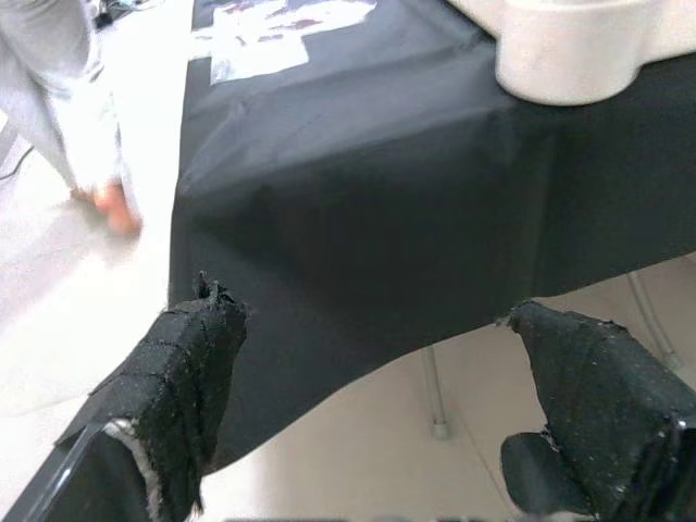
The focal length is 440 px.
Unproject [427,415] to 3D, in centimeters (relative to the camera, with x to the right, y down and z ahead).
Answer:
(14.4, 30.1, 85.9)

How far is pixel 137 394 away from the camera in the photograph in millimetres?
61

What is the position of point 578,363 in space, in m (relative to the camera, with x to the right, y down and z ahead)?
(0.041, 0.019, 0.082)

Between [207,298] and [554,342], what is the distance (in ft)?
0.236

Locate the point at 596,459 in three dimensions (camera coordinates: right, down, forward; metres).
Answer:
(0.040, 0.033, 0.073)

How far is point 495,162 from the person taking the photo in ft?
0.821

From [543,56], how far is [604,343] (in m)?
0.195

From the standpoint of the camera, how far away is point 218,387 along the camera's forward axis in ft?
0.269

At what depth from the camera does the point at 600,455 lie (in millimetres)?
71

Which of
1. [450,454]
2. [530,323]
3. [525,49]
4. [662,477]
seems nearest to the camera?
[662,477]

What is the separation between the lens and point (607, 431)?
0.230 ft

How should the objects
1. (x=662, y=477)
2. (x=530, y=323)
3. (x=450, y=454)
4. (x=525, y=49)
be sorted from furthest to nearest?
1. (x=450, y=454)
2. (x=525, y=49)
3. (x=530, y=323)
4. (x=662, y=477)

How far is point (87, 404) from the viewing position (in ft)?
0.207

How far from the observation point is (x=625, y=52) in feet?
0.703

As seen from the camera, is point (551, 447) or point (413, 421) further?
point (413, 421)

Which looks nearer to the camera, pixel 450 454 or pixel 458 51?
pixel 458 51

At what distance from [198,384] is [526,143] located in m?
0.227

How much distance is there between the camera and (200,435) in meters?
0.075

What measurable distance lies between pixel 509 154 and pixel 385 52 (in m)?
0.117

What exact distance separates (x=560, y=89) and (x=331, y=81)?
137mm

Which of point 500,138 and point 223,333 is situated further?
point 500,138

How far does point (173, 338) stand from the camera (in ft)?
0.240
